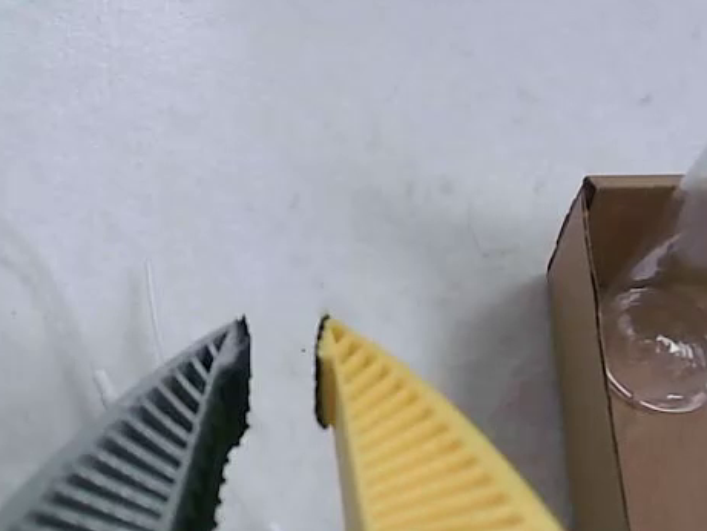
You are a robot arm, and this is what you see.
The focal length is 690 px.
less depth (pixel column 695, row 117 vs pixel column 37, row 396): pixel column 37, row 396
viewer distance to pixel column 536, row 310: 24.1 cm
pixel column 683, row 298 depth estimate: 24.1 cm
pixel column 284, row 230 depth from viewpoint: 26.3 cm
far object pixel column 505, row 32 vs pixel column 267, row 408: pixel column 505, row 32
